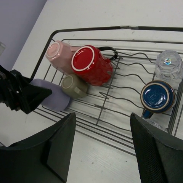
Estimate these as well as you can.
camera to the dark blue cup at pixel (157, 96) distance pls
25.7 cm

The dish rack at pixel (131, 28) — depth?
45.9 cm

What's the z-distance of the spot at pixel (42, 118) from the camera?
53.4 cm

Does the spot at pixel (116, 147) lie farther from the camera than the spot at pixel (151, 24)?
No

